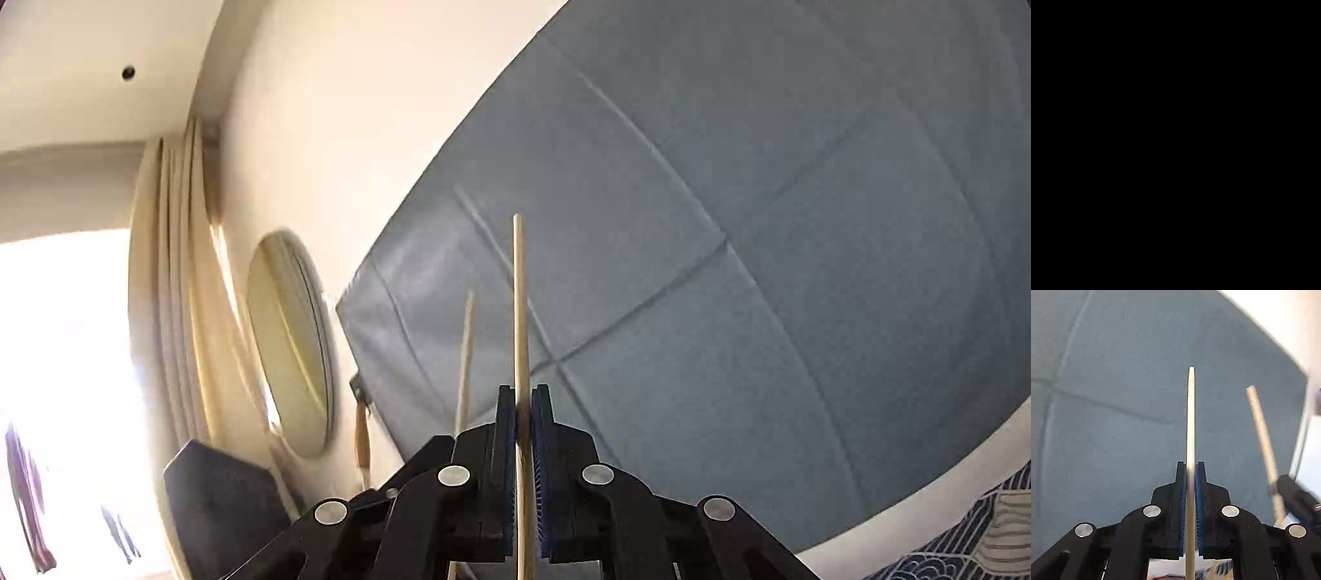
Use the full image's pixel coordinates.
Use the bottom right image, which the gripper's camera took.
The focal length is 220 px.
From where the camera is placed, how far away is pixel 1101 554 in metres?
0.071

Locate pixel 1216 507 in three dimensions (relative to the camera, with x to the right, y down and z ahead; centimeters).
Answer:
(1.6, 3.0, 8.6)

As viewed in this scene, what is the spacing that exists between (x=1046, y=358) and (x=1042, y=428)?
9.3cm

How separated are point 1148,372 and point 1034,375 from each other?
0.582 ft

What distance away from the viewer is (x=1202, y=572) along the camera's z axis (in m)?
0.421

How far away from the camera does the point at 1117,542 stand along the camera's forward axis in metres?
0.067

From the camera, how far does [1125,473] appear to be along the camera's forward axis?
343 millimetres

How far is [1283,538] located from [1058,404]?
289 mm

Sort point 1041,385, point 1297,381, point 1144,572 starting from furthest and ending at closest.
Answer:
point 1297,381, point 1041,385, point 1144,572

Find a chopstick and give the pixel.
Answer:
[1190,432]

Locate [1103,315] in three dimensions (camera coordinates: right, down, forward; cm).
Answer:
(-10.9, -17.2, 27.4)

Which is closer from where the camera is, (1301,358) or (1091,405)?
(1091,405)

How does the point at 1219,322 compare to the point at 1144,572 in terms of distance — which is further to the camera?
the point at 1219,322

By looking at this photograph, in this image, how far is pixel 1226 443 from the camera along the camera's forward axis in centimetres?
47.5

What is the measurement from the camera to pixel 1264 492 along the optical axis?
2.111 feet

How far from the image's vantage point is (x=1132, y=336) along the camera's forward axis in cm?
30.7

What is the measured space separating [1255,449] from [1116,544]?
1.783 ft

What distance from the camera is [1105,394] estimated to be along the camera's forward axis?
30.2 cm
